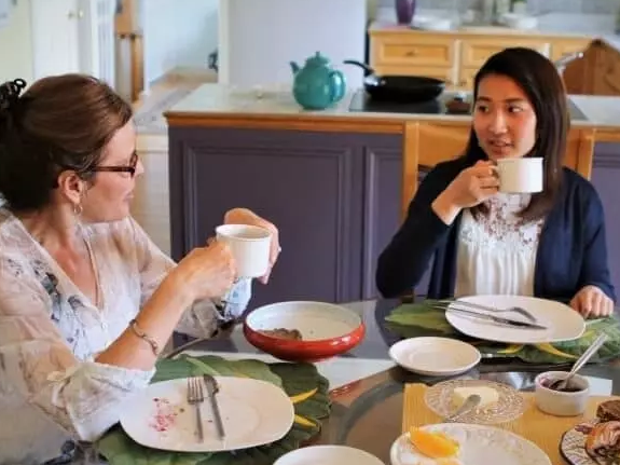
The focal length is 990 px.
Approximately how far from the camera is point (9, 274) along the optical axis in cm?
140

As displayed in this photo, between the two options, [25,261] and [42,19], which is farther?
[42,19]

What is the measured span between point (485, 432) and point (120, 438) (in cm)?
49

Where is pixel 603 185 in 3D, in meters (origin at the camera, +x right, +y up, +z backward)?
(0.91, 0.15, -3.07)

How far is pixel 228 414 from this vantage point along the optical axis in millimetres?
1376

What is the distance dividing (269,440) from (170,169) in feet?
6.64

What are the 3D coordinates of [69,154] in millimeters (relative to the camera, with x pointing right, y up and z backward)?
(-354, 114, -1465)

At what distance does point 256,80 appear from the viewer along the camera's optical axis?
18.1 feet

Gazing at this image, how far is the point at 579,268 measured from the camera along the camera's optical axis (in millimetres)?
2077

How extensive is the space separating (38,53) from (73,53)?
2.25 ft

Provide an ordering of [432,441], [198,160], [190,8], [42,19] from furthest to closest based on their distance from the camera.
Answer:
[190,8] > [42,19] > [198,160] > [432,441]

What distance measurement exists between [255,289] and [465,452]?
6.65 feet

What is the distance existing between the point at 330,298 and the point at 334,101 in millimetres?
653

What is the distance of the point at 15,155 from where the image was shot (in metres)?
1.47

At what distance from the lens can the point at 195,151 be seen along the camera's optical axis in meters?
3.19

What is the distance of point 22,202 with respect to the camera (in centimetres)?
151

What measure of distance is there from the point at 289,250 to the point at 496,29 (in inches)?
111

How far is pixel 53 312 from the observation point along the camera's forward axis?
148 cm

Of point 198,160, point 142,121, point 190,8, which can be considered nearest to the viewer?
point 198,160

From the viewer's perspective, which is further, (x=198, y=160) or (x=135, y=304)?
(x=198, y=160)

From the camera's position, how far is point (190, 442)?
4.24ft

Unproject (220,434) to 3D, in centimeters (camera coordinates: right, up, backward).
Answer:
(-12, -27, -132)

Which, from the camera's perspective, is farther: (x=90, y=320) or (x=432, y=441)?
(x=90, y=320)
